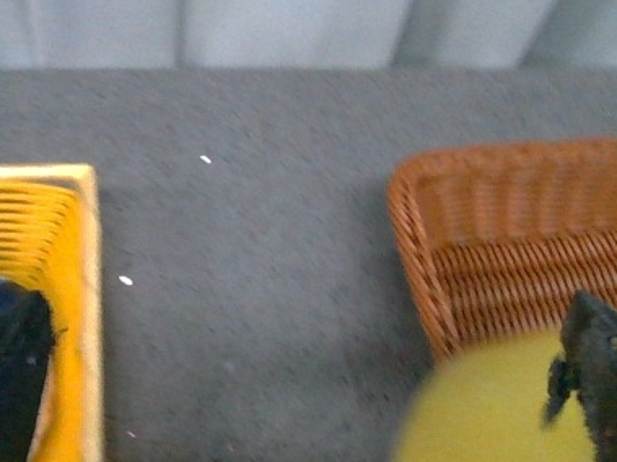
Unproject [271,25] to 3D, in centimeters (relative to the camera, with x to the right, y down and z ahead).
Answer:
(-2.7, -14.8, 45.8)

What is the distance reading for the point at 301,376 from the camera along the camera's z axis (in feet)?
1.204

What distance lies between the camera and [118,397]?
337mm

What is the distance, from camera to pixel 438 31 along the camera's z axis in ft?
1.681

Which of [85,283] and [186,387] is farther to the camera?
[186,387]

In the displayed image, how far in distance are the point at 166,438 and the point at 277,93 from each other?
0.260m

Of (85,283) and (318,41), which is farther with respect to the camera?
(318,41)

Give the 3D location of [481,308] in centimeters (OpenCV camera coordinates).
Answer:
(10.0, 4.5, 39.5)

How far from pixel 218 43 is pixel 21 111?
0.484ft

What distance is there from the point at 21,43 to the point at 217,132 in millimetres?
150

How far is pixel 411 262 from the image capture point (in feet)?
1.110

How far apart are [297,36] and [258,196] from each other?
131mm

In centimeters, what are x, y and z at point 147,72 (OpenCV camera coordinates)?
(-11.8, -11.6, 46.3)

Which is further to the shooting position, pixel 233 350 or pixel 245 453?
pixel 233 350

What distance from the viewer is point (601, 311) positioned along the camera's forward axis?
97 mm

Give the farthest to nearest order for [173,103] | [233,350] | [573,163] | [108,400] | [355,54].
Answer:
[355,54], [173,103], [573,163], [233,350], [108,400]

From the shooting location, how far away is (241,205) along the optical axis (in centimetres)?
41.8

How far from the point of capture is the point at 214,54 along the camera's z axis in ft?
1.551

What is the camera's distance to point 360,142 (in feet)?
1.539

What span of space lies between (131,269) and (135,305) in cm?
2.3

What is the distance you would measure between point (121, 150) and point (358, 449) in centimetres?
23.6

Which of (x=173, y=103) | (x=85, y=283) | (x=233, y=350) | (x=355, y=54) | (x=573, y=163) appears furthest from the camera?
(x=355, y=54)

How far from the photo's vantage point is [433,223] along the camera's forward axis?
1.302 feet
